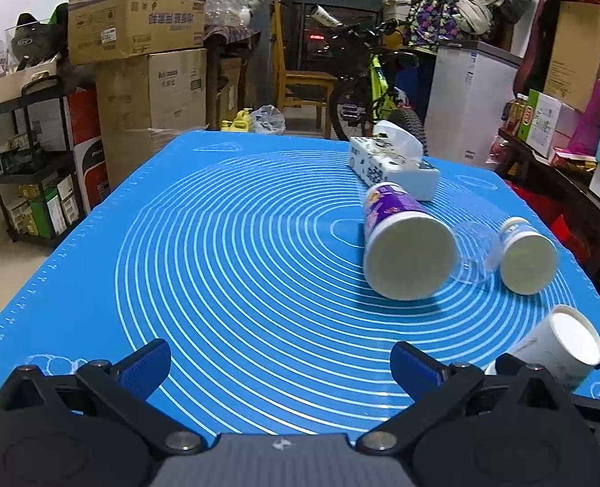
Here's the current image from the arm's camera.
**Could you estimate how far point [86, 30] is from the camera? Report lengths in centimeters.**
69.9 centimeters

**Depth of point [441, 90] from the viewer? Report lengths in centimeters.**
165.2 centimeters

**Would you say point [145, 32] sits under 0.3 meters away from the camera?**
No

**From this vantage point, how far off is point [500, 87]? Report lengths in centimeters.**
120.6 centimeters

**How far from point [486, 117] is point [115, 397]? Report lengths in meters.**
1.664 meters

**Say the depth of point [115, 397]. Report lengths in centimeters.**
6.8 centimeters

